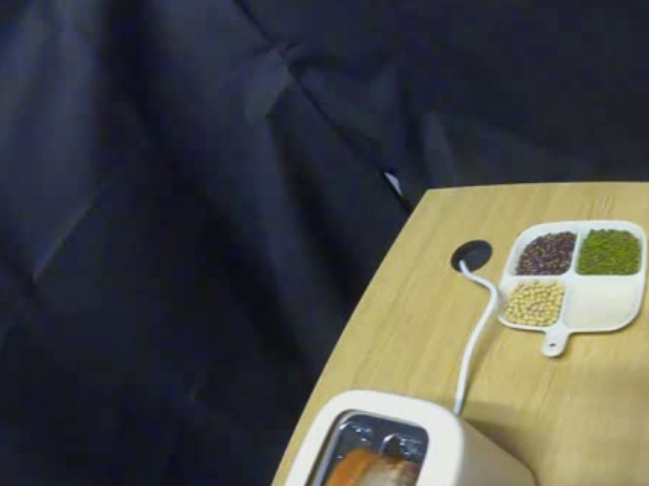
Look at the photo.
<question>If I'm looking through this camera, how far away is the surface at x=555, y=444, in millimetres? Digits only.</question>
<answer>346</answer>
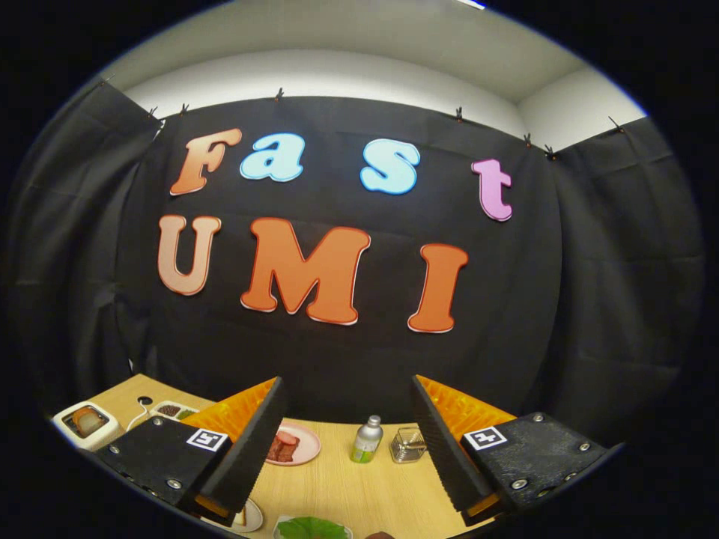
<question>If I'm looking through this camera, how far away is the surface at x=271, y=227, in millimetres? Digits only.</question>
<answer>721</answer>
